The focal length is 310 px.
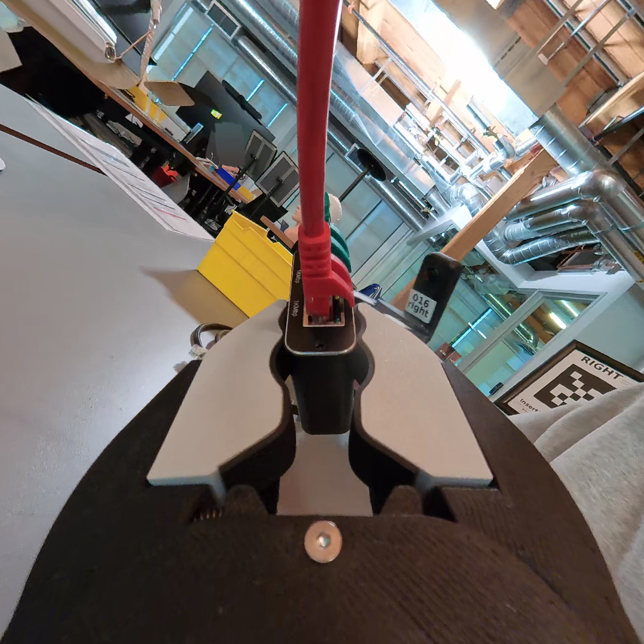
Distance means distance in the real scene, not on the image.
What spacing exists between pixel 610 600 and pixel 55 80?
2948 mm

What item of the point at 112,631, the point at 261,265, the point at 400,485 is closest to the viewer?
the point at 112,631

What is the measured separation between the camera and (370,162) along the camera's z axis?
10.530 feet

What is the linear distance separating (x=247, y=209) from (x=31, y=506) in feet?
11.771

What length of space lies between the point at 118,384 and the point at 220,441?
0.160 meters

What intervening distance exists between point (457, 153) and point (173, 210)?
4517 mm

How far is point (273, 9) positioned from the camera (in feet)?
14.288

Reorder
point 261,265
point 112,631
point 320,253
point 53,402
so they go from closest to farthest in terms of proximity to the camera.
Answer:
1. point 112,631
2. point 320,253
3. point 53,402
4. point 261,265

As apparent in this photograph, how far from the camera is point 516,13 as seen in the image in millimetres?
2572

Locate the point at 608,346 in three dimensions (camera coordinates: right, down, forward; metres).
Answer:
(2.496, 0.214, 2.679)

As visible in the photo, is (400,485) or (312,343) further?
(312,343)

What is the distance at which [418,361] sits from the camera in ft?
0.303

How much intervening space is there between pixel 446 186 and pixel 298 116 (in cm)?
508.2

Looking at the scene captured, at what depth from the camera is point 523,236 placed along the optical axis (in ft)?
11.697

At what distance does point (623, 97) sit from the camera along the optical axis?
2150 mm

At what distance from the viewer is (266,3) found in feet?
14.379

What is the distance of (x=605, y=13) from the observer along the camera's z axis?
7.206ft

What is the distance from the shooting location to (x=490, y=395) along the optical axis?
339.1 centimetres

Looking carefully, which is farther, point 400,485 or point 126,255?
point 126,255

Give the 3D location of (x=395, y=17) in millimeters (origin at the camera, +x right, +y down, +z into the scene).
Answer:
(846, -3503, 3657)

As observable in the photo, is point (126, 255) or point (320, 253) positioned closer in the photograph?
point (320, 253)

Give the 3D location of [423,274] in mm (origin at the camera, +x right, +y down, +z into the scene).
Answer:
(120, -57, 370)

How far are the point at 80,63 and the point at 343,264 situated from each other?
32.1cm
